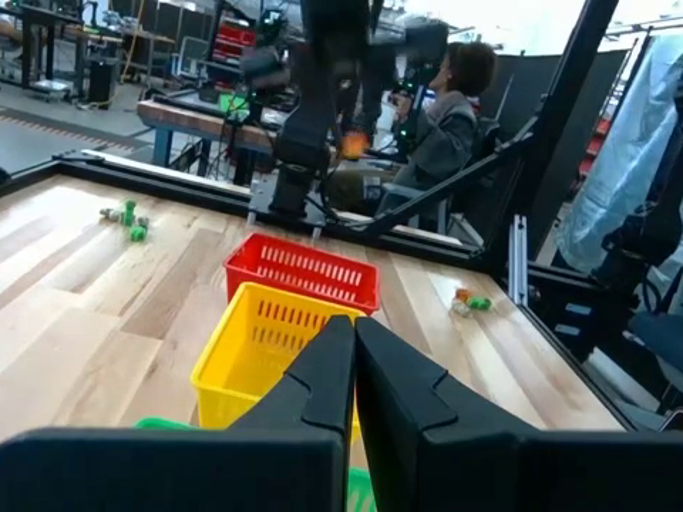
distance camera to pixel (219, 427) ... 28.6 cm
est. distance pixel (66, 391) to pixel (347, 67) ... 35.5 cm
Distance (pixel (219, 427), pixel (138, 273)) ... 26.2 cm
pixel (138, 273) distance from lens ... 48.7 cm
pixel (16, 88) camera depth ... 510.6 cm
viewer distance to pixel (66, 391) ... 30.8 cm
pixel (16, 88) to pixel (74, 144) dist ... 213.5 cm
